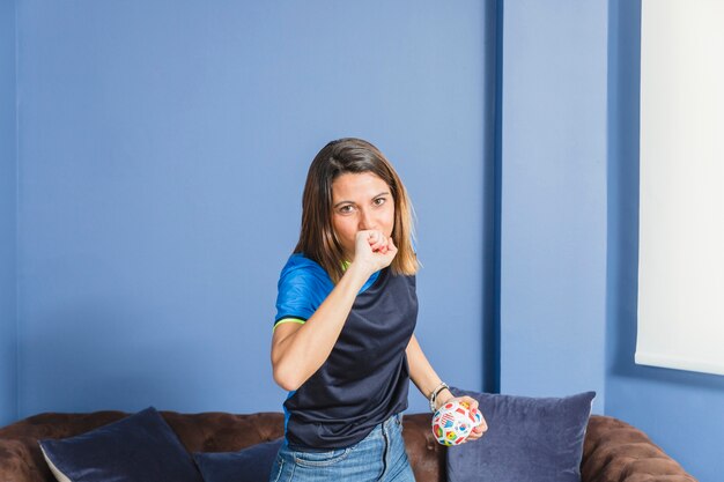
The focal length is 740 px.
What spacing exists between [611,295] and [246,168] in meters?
1.67

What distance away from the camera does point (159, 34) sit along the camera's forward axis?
3135 millimetres

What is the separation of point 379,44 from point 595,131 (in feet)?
3.27

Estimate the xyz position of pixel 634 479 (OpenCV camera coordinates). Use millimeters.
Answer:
(846, 740, 2301)

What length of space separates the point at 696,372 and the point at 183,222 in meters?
2.17

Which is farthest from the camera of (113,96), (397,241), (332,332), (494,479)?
(113,96)

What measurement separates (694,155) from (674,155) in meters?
0.08

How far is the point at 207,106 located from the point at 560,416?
1890mm

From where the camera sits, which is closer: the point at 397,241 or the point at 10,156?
the point at 397,241

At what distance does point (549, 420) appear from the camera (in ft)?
8.73

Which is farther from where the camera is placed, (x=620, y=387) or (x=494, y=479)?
(x=620, y=387)

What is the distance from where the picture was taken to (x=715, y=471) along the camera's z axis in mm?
2859

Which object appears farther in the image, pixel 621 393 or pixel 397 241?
pixel 621 393

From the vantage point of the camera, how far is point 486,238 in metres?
3.29

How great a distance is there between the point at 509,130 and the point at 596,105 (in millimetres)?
384

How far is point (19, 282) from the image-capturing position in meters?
3.06

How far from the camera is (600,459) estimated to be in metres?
2.59

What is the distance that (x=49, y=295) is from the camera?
10.1 feet

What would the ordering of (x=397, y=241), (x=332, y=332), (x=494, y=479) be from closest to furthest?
(x=332, y=332) → (x=397, y=241) → (x=494, y=479)

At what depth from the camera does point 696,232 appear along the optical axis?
9.30ft

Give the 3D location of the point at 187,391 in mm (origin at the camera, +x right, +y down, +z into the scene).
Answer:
(-739, 639, 3146)

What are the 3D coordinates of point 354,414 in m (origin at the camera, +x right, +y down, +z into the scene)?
(-0.02, 0.38, 1.64)

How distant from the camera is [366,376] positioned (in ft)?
5.44
